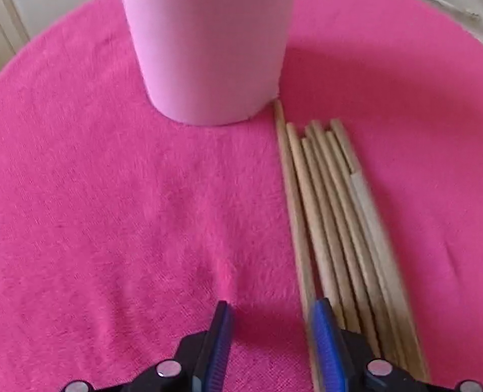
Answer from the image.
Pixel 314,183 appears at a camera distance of 5.8 inches.
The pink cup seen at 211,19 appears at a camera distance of 4.1 inches.
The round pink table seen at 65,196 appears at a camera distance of 5.6 inches.
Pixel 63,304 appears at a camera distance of 4.7 inches.
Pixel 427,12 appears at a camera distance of 9.7 inches.
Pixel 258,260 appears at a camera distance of 5.2 inches.
